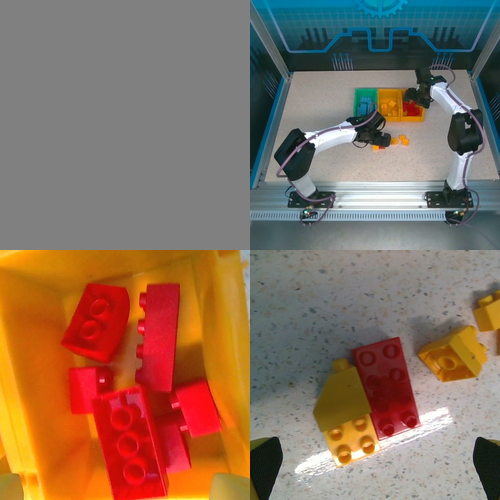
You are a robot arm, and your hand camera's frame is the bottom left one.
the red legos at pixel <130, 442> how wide 32 mm or so.
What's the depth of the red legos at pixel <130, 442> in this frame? That's 142 mm.
